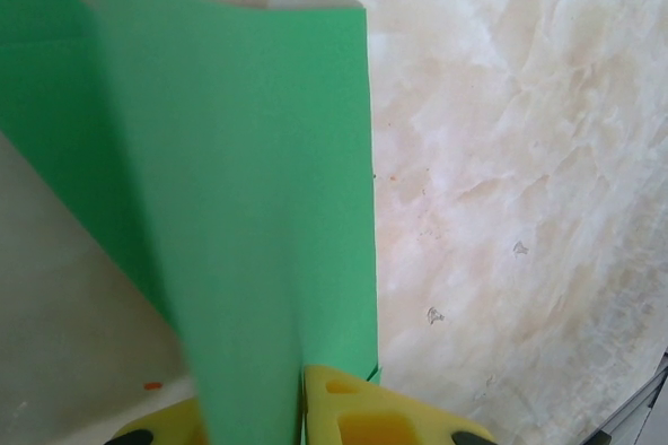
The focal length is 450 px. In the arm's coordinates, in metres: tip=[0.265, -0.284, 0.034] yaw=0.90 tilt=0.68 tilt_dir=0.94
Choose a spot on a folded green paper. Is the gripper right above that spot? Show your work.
Folded green paper: at (251, 173)
Where the gripper would land: (253, 337)
Error right in the image ≈ -0.003 m
Error up in the image ≈ 0.045 m
Image right, in the arm's axes = (cos(yaw), sin(yaw)) = (cos(0.90), sin(0.90)) = (0.622, 0.783)
Image up, in the arm's axes = (-sin(yaw), cos(yaw)) = (-0.783, 0.622)
Move = error right × image right + error up × image up = -0.003 × (0.622, 0.783) + 0.045 × (-0.783, 0.622) = (-0.037, 0.026) m
New position = tip + move = (0.265, -0.284) + (-0.037, 0.026) = (0.228, -0.258) m
Length of the move = √((-0.037)² + 0.026²) = 0.045 m
Lined up (within 0.02 m)? 0.045 ≥ 0.02, so no
